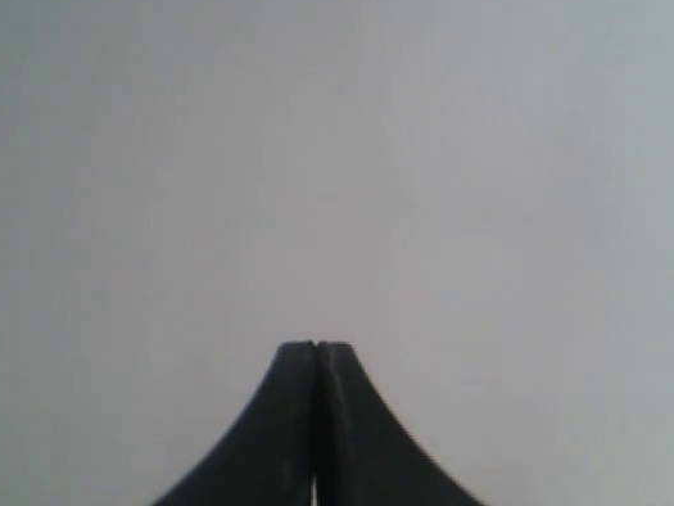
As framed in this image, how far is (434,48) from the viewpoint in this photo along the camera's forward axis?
55.3 cm

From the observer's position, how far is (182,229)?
56.1 centimetres

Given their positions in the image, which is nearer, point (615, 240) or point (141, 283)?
point (141, 283)

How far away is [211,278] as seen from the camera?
583 millimetres

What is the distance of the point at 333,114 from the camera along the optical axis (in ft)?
1.822

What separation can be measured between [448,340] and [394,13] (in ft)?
1.089

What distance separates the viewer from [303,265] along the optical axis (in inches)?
23.64

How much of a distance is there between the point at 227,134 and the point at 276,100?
0.051m

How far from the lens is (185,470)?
0.645 m

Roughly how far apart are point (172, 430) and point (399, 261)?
27.9 cm

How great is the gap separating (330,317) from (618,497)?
0.442 metres

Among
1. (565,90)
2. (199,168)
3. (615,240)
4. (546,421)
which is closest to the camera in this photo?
(199,168)

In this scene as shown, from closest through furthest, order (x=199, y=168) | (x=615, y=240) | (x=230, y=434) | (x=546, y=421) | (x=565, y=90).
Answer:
(x=230, y=434) → (x=199, y=168) → (x=565, y=90) → (x=615, y=240) → (x=546, y=421)

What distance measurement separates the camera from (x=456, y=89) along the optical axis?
0.571 meters

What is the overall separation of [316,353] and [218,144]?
456mm

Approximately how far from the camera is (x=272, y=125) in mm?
546

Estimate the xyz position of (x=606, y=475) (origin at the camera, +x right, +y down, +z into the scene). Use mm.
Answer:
(316, 260, 777)

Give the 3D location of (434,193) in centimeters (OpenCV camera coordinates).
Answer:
(9.3, -5.7, 60.4)

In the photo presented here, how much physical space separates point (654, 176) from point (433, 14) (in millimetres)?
289

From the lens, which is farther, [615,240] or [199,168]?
[615,240]

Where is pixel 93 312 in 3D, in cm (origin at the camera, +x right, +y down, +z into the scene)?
(-22.0, 5.4, 56.9)

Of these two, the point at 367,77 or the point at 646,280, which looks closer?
the point at 367,77

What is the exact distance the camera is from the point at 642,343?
0.722 metres
